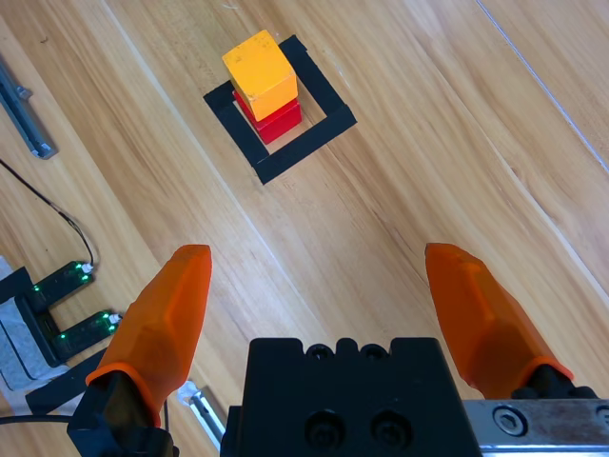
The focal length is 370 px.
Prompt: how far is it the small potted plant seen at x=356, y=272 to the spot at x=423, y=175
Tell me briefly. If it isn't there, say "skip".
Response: skip

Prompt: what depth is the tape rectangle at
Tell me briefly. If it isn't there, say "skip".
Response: That's 0.338 m.

